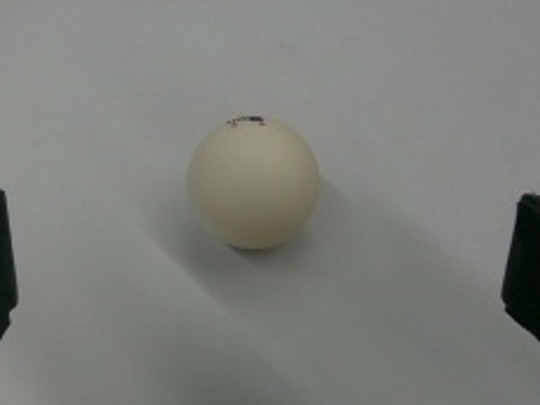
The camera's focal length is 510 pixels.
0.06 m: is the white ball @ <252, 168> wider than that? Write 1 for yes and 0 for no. 0
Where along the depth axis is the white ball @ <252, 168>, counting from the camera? Looks like 0.140 m.
